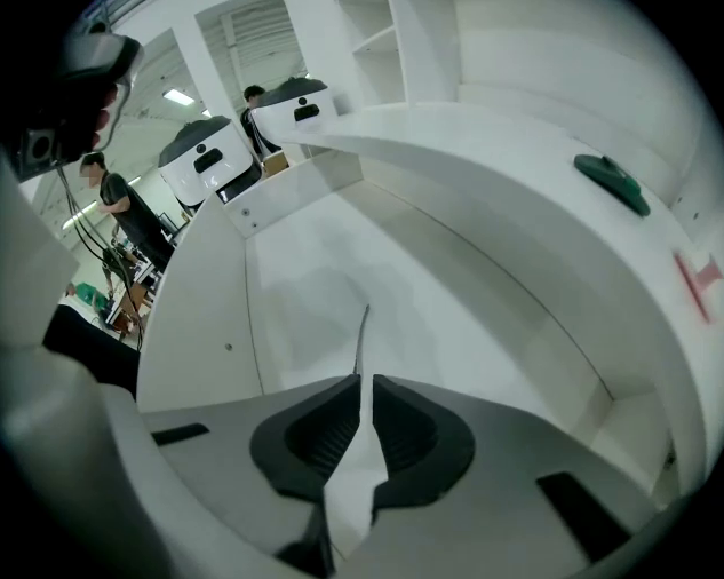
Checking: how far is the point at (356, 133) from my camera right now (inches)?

4.2

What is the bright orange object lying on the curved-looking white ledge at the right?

The object on that ledge is dark green, not bright orange, and it's not clear what it is.

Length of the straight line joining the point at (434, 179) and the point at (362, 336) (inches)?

5.4

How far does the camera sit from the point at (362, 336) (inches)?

6.3

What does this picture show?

A gripper with black fingertips holds a thin, pale object over an empty white compartment, with white machines and people in the room behind.

